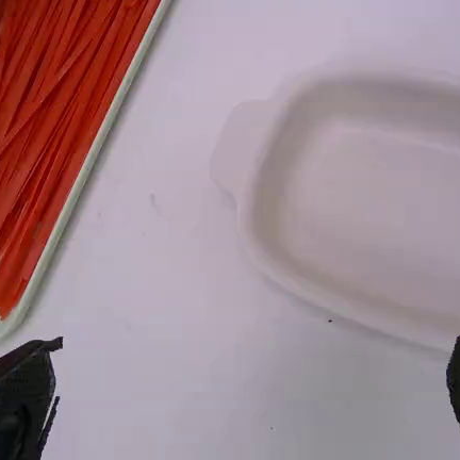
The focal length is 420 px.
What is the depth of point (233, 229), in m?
0.276
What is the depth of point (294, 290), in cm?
22.0
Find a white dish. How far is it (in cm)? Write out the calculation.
Pixel: (416, 204)
Edge pixels: (386, 332), (427, 79)
Apparent size = sqrt((427 - 386)^2 + (332 - 79)^2) = 256 px
True size: about 14.4 cm
Distance = focal length * true size / apparent size = 420 * 14.4 / 256 = 23.6 cm
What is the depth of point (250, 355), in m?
0.252
